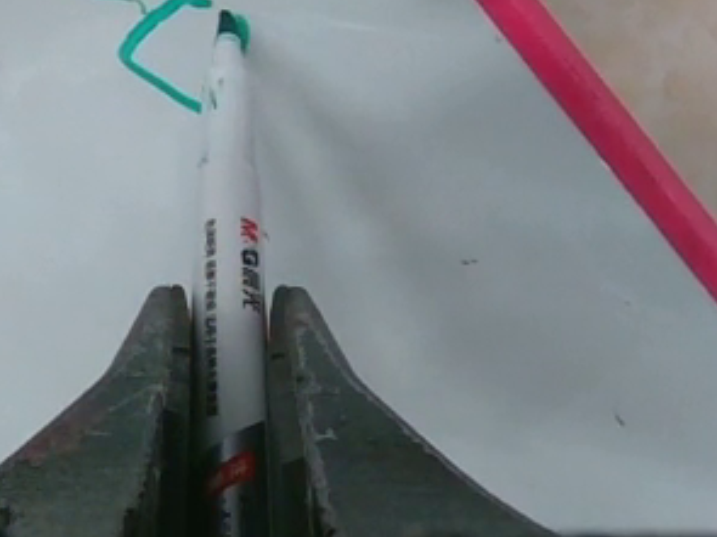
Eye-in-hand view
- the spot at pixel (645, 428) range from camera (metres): 0.184
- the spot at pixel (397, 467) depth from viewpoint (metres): 0.084
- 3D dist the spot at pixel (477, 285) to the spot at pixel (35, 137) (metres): 0.097
